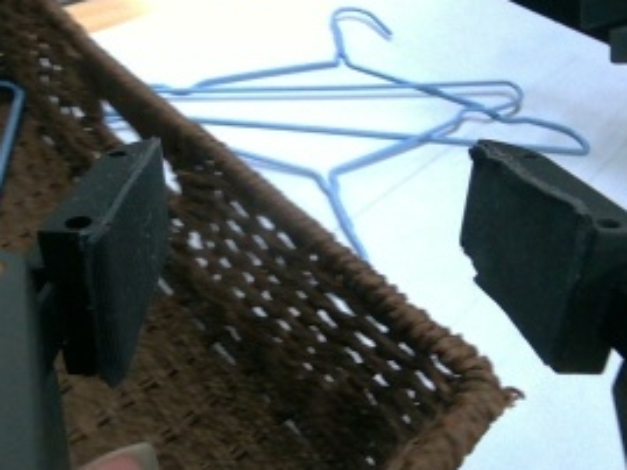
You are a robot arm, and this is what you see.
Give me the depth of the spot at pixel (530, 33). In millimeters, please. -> ~550 millimeters
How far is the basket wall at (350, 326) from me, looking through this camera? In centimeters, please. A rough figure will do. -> ~17 centimeters
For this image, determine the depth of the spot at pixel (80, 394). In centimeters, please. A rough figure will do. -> ~23 centimeters
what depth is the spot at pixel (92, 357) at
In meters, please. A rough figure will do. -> ~0.08 meters
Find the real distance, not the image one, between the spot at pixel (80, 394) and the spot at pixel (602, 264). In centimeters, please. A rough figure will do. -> ~23 centimeters
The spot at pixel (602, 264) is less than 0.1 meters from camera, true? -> yes
